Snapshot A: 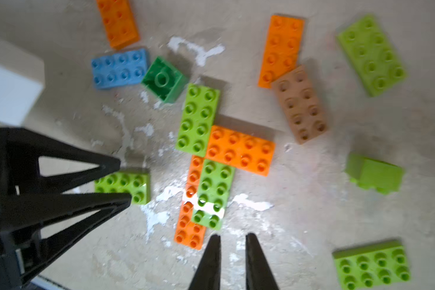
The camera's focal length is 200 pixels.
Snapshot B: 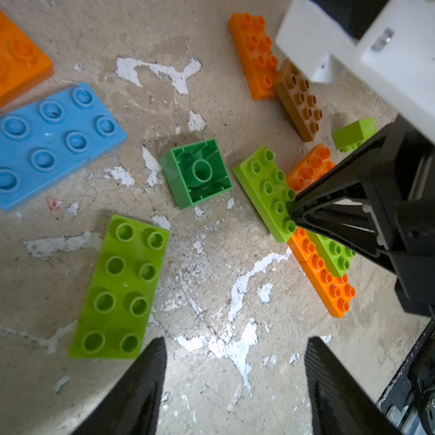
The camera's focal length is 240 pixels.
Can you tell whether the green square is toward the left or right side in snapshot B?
left
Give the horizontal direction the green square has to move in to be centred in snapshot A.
left
